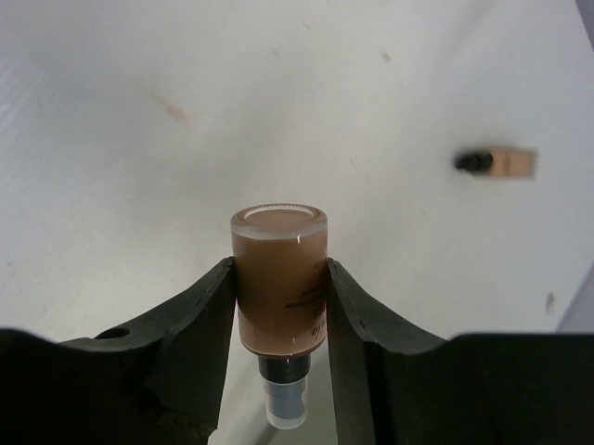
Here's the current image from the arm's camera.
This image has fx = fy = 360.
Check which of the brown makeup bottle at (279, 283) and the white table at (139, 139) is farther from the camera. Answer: The white table
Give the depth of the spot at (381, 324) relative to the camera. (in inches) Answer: 3.3 inches
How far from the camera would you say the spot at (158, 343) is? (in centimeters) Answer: 6.7 centimeters
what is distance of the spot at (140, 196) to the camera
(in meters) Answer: 0.250 meters
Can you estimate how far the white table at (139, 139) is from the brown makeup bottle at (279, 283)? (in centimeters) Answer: 17.2 centimeters
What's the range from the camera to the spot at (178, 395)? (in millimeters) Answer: 70 millimeters
